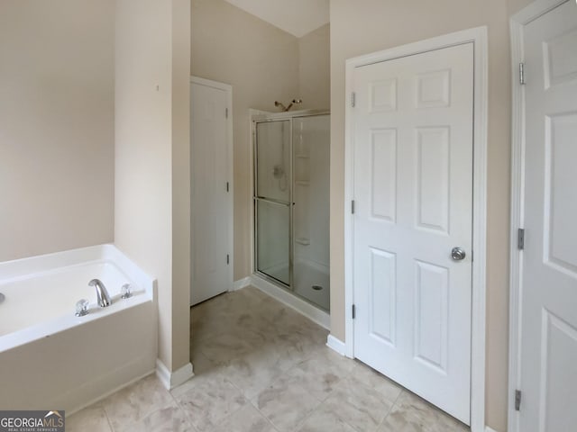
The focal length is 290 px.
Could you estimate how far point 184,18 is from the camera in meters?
1.68

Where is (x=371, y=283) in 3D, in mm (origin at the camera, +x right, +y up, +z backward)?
(541, -436, -1899)

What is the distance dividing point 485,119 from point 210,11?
8.62ft

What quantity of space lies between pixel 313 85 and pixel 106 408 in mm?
3445

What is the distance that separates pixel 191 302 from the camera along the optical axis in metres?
2.87

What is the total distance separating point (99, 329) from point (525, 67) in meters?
2.49

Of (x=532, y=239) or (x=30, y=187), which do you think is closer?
(x=532, y=239)

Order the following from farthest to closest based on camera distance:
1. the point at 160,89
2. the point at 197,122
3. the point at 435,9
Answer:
the point at 197,122 → the point at 160,89 → the point at 435,9

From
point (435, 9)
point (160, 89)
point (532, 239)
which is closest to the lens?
point (532, 239)

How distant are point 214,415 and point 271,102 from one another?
2.98 m

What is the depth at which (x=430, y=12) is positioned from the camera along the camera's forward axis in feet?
4.98

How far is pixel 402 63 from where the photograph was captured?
1.62m

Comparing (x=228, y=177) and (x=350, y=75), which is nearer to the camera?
(x=350, y=75)

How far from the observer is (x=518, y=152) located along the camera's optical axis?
1.26 metres

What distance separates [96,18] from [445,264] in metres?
3.15

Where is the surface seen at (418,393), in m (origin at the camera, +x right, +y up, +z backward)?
(0.77, -1.05, -1.73)

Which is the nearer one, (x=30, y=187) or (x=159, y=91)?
(x=159, y=91)

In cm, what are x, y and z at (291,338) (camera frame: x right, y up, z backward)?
(3, -98, -234)

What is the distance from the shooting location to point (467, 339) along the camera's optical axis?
151 cm

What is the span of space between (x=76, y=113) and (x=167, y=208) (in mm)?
1372

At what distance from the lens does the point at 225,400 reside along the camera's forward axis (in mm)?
1728

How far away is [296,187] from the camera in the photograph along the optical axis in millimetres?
3072

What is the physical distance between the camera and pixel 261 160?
321 centimetres
